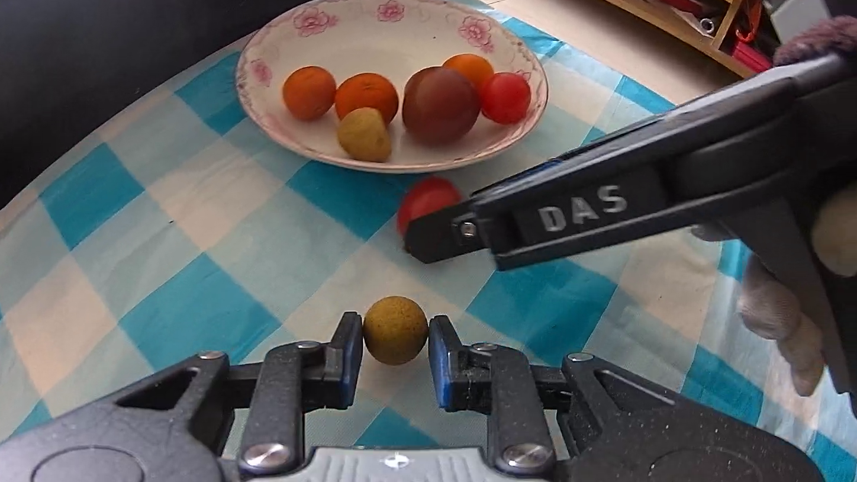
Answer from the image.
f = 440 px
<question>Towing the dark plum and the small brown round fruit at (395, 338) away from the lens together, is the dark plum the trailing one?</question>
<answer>no</answer>
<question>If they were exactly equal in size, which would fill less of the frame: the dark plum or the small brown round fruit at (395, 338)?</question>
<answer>the dark plum</answer>
